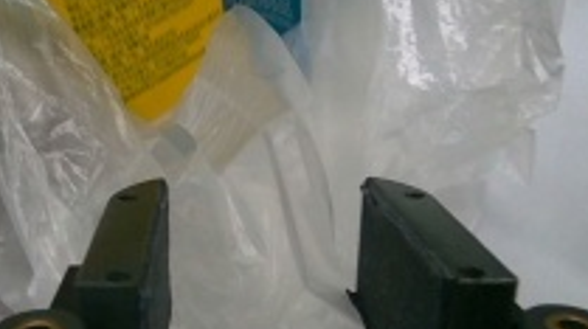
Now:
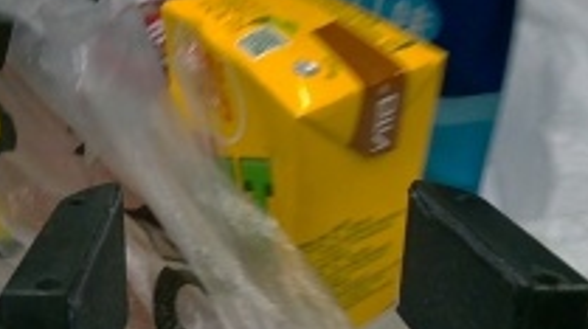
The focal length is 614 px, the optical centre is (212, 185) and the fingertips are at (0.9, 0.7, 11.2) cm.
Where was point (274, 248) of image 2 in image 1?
[35, 16]
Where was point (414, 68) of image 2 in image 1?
out of view
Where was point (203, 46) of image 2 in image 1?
out of view
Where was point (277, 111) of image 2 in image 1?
out of view
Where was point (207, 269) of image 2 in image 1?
out of view
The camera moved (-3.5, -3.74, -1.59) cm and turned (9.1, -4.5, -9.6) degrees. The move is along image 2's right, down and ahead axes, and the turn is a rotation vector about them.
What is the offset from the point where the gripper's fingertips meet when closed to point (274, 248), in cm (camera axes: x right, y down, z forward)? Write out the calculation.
Match in image 1: (35, 16)
Lens distortion: small
Corrected for the turn = (35, 16) rotated by (-9.1, 4.5, 9.6) degrees = (112, 97)
Shift in x = 112 - 274 = -162 px
Pixels from centre = 112 - 212 = -100 px
Depth = (focal length * move right - pixels from centre * move ahead) / shift = (614 * (-3.5) - (-100) * (-1.59)) / (-162) = (-2149 - 159) / (-162) = -2308 / (-162) = 14.2 cm
Right of the camera = (x - centre x) * depth / focal length = (274 - 212) * 14.2 / 614 = 1.4 cm
Down from the camera = (y - centre y) * depth / focal length = (248 - 185) * 14.2 / 614 = 1.5 cm
Offset = (right, down, depth) - fingertips = (1.4, 1.5, 14.2) - (0.9, 0.7, 11.2) = (0.5, 0.8, 3.0) cm
Between the fingers? no
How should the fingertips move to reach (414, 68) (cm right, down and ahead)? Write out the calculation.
Match in image 1: out of view, so can't triangulate
Depth ≈ 13.0 cm
Right of the camera = (x - centre x) * depth / focal length = (414 - 212) * 13.0 / 614 = 4.3 cm
Down from the camera = (y - centre y) * depth / focal length = (68 - 185) * 13.0 / 614 = -2.5 cm
Offset = (right, down, depth) - fingertips = (4.3, -2.5, 13.0) - (0.9, 0.7, 11.2) = (3.4, -3.2, 1.8) cm
Between the fingers? no
